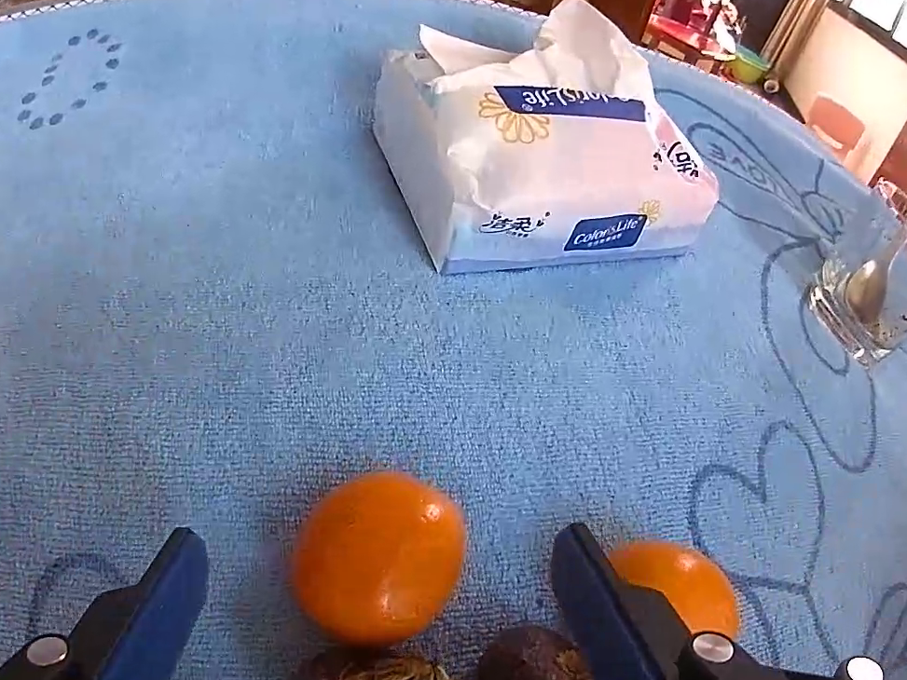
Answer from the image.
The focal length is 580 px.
Q: The orange at (377, 560) is fixed in place; which horizontal direction should the white tissue pack be shifted to reach it?
A: left
Q: Horizontally in the image, is the blue cloth at (117, 282) on the left or the right of the white tissue pack?
A: left
Q: Look at the white tissue pack. Is the orange at (377, 560) closer to the camera than that, or farther?
A: closer
Q: Is the blue cloth at (117, 282) a place that the orange at (377, 560) reaches by moving closer to the camera or farther from the camera?
A: farther
Q: With fingers that open to 0.7 inches, is the orange at (377, 560) too wide for the gripper to close around it?
A: yep
Q: Should the white tissue pack go down or up in the frame in order to reach the blue cloth at (117, 282)?
A: down
